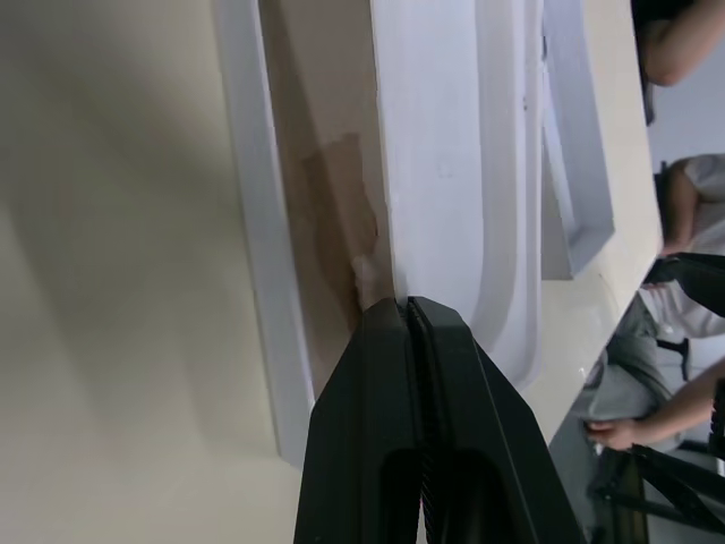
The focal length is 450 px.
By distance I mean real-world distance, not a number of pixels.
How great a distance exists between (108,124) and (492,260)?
122mm

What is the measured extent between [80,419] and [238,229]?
0.198 ft

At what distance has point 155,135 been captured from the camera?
111mm

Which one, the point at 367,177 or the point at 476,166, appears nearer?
the point at 367,177

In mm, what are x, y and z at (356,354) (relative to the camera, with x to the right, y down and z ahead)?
(-1, 13, 72)

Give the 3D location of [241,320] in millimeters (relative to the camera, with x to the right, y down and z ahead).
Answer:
(-34, 13, 127)

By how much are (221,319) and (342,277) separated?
0.121ft

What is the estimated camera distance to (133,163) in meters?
0.107

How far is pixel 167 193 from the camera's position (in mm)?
113

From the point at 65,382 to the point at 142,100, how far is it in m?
0.069

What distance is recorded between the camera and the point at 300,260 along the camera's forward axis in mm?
121

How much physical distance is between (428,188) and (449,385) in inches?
3.26

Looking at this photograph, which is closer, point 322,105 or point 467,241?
point 322,105

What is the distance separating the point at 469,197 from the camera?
0.151 m

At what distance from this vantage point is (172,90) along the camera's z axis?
11.3 cm

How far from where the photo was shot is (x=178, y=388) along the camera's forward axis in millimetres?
116

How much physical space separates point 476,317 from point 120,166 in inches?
4.60

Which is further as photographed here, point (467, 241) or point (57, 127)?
point (467, 241)

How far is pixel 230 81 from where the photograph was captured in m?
0.122

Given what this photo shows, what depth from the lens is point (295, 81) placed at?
0.371 ft

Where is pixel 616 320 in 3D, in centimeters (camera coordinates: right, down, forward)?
(24.1, 4.4, 42.1)
